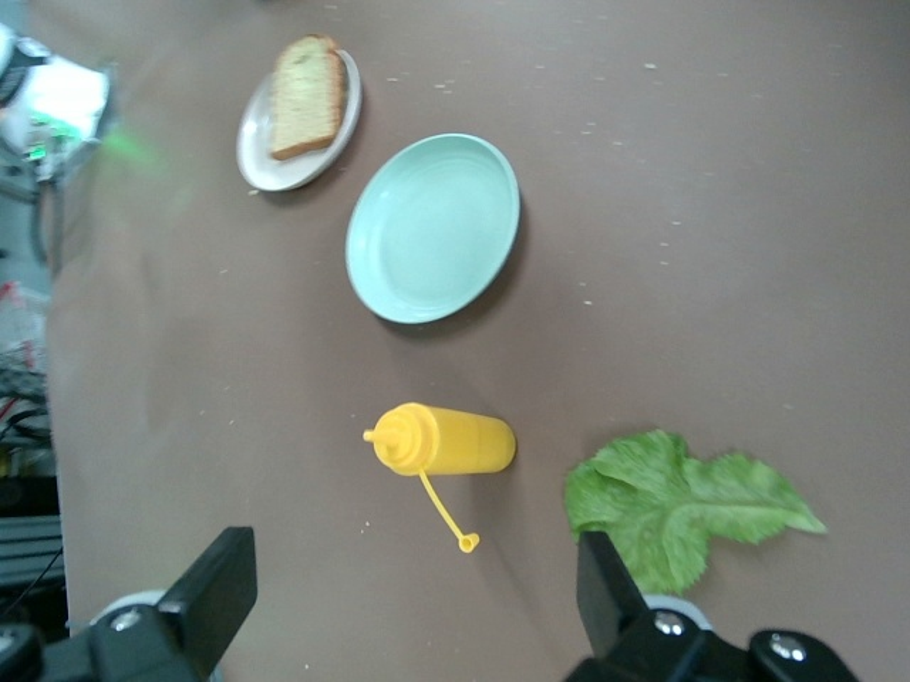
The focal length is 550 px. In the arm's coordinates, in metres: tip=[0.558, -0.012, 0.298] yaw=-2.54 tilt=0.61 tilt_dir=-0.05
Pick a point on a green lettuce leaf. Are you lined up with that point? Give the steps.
Green lettuce leaf: at (656, 498)
Where the gripper would land if lowered vertically: (632, 501)
Offset right in the image ≈ 0.018 m
Offset up in the image ≈ 0.003 m
Image right, in the arm's axes = (cos(yaw), sin(yaw)) = (cos(-2.54), sin(-2.54)) = (-0.824, -0.566)
Image up, in the arm's axes = (-sin(yaw), cos(yaw)) = (0.566, -0.824)
Move = offset right * image right + offset up * image up = 0.018 * (-0.824, -0.566) + 0.003 * (0.566, -0.824) = (-0.013, -0.013) m
Goal = tip + move = (0.558, -0.012) + (-0.013, -0.013) = (0.545, -0.025) m
Distance to move = sqrt((-0.013)^2 + (-0.013)^2) = 0.018 m
Lined up (within 0.02 m)? 0.018 < 0.02, so yes
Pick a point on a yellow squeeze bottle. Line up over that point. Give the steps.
Yellow squeeze bottle: at (418, 439)
Where the gripper would land if lowered vertically: (632, 501)
Offset right in the image ≈ -0.101 m
Offset up in the image ≈ 0.044 m
Image right, in the arm's axes = (cos(yaw), sin(yaw)) = (cos(-2.54), sin(-2.54)) = (-0.824, -0.566)
Image up, in the arm's axes = (-sin(yaw), cos(yaw)) = (0.566, -0.824)
Move = offset right * image right + offset up * image up = -0.101 * (-0.824, -0.566) + 0.044 * (0.566, -0.824) = (0.108, 0.021) m
Goal = tip + move = (0.558, -0.012) + (0.108, 0.021) = (0.666, 0.009) m
Distance to move = sqrt(0.108^2 + 0.021^2) = 0.110 m
Lined up before the move (within 0.02 m)? 0.110 >= 0.02, so no
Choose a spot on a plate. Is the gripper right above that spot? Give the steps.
Plate: at (434, 220)
Where the gripper would land if lowered vertically: (632, 501)
Offset right in the image ≈ -0.178 m
Offset up in the image ≈ 0.278 m
Image right, in the arm's axes = (cos(yaw), sin(yaw)) = (cos(-2.54), sin(-2.54)) = (-0.824, -0.566)
Image up, in the arm's axes = (-sin(yaw), cos(yaw)) = (0.566, -0.824)
Move = offset right * image right + offset up * image up = -0.178 * (-0.824, -0.566) + 0.278 * (0.566, -0.824) = (0.304, -0.128) m
Goal = tip + move = (0.558, -0.012) + (0.304, -0.128) = (0.862, -0.140) m
Distance to move = sqrt(0.304^2 + (-0.128)^2) = 0.330 m
Lined up (within 0.02 m)? 0.330 >= 0.02, so no
